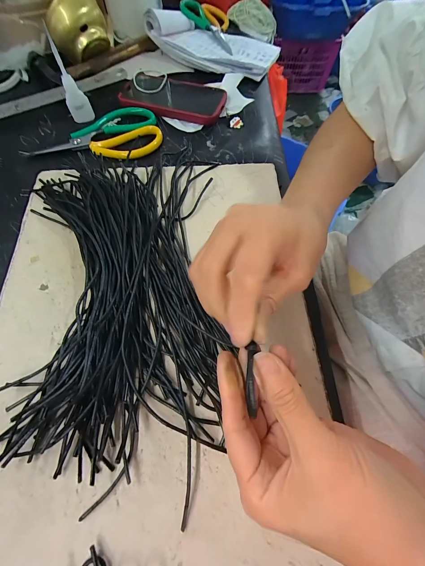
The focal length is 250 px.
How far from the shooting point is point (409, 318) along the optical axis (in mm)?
224

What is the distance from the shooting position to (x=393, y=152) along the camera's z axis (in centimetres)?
23.5

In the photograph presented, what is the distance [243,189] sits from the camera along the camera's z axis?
30.7 cm

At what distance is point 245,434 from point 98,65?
60.2cm

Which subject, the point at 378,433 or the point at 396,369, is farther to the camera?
the point at 378,433

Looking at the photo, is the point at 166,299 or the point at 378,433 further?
the point at 378,433

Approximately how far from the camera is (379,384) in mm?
295

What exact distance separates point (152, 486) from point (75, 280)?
191 mm

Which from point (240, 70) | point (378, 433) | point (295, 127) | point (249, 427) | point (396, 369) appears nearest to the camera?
point (249, 427)

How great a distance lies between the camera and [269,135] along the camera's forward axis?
0.38m

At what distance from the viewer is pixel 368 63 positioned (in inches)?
9.25

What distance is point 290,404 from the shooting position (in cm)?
12.9

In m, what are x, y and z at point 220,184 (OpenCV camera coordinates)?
(0.010, -0.123, 0.310)

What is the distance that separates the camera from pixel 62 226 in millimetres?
280

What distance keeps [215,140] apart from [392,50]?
0.23 metres

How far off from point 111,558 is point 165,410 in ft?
0.30

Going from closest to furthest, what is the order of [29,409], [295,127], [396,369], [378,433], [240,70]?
[29,409] < [396,369] < [378,433] < [240,70] < [295,127]

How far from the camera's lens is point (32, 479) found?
0.18 m

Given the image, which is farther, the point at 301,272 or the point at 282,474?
the point at 301,272

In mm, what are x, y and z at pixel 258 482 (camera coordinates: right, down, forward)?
(24, 103, 128)

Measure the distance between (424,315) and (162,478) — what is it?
248 millimetres

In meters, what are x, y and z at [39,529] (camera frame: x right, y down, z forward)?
(-0.120, 0.172, 0.174)

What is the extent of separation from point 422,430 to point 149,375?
1.014 feet
